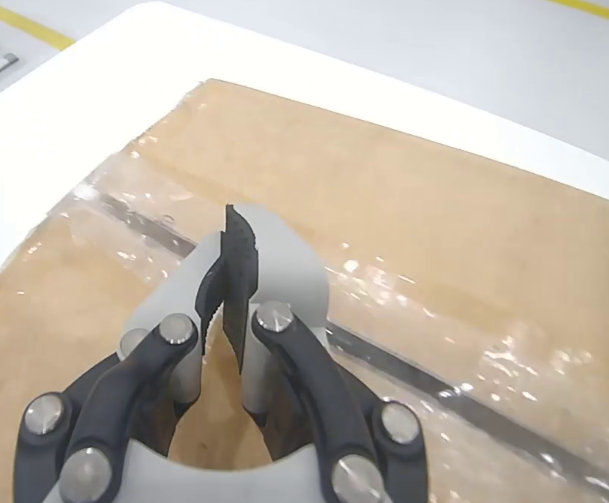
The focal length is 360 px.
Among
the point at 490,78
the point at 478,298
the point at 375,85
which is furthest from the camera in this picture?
the point at 490,78

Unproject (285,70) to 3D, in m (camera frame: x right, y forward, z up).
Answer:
(-0.029, 0.487, 0.248)

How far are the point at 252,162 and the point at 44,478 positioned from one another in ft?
0.526

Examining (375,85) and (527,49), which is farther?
(527,49)

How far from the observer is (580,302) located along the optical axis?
154mm

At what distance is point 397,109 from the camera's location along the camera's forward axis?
448 millimetres

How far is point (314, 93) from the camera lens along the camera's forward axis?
0.465m

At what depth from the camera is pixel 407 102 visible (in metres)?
0.454

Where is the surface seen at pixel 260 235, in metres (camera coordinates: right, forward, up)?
(-0.014, 0.105, 0.004)

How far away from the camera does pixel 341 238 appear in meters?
0.166

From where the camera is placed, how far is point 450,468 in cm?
12.5

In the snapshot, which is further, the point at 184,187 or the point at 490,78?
the point at 490,78

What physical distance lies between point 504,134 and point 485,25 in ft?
4.931

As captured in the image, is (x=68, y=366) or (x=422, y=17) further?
(x=422, y=17)

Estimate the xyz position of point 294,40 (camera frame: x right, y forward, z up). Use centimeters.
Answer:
(-4.6, 153.3, 91.7)

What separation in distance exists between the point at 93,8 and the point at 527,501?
2.447 m

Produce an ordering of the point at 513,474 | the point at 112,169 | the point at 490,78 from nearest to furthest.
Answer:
the point at 513,474
the point at 112,169
the point at 490,78

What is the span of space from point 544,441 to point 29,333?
7.85 inches

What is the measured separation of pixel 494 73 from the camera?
4.682 ft

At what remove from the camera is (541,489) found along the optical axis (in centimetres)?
12.2

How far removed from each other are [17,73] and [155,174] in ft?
6.446

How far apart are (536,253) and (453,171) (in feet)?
0.170

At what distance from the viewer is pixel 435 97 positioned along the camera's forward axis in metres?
0.459
